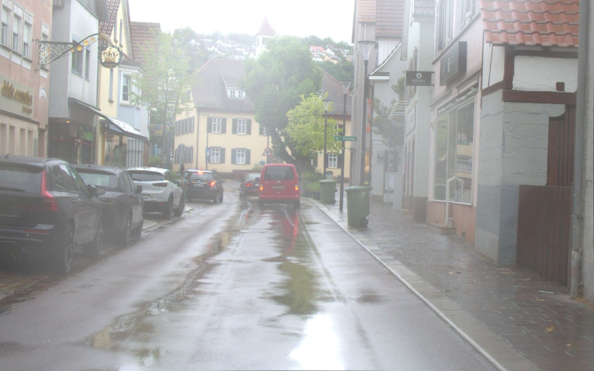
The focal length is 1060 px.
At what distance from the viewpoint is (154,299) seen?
482 inches

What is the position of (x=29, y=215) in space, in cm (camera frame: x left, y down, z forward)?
(366, 47, 1458)

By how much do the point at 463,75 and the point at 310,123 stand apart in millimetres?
38175

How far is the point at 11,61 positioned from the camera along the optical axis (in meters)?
31.0

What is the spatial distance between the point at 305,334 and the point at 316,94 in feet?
196

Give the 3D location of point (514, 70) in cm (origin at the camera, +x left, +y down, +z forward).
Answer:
(-360, -182, 1739)

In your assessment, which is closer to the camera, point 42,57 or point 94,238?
point 94,238

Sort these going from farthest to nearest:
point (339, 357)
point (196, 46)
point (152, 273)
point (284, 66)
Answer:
point (284, 66) > point (196, 46) > point (152, 273) > point (339, 357)

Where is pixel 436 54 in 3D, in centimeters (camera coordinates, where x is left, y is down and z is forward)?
(-445, -397, 3342)

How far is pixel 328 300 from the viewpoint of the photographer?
40.7 ft

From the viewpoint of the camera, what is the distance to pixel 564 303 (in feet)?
39.7

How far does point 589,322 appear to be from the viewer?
10.3 m

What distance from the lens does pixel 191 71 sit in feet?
131

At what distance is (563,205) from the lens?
14941 millimetres

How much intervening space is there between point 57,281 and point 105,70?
3092 cm

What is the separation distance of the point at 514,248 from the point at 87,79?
1041 inches

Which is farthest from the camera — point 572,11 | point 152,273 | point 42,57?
point 42,57

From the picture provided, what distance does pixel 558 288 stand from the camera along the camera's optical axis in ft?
46.1

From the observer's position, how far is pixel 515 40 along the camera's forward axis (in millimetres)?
17071

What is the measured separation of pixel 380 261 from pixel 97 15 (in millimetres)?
27319

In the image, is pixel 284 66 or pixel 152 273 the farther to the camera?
pixel 284 66

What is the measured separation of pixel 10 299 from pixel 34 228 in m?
2.28

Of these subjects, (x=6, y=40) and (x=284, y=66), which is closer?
(x=6, y=40)
